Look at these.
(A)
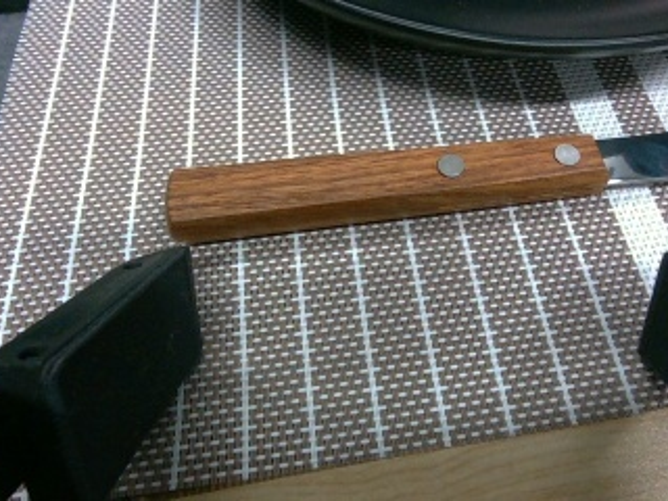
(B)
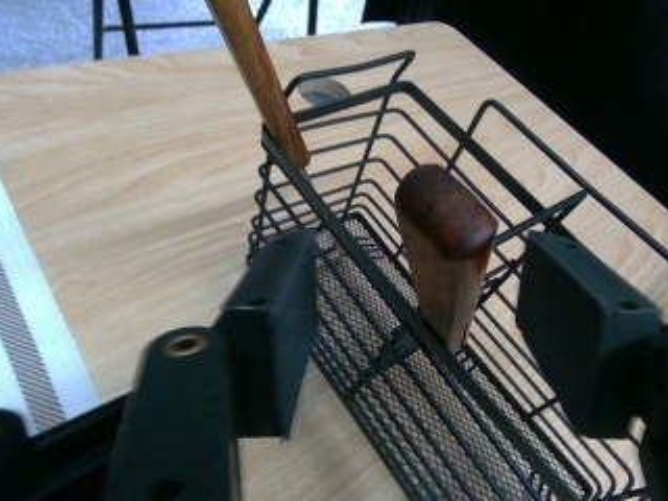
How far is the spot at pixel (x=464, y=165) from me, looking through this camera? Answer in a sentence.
The range from the camera to the spot at pixel (x=464, y=165) is 39.4 cm.
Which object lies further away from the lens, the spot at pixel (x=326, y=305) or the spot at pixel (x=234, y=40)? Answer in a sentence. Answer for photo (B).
Between the spot at pixel (x=326, y=305) and the spot at pixel (x=234, y=40), the one lying at greater depth is the spot at pixel (x=326, y=305).
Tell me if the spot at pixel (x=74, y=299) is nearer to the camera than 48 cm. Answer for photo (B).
yep
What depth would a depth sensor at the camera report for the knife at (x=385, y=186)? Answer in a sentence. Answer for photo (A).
The distance between the lens and the knife at (x=385, y=186) is 9.7 cm.
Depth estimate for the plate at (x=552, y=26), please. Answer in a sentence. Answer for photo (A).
The plate at (x=552, y=26) has a depth from the camera of 10.4 cm.
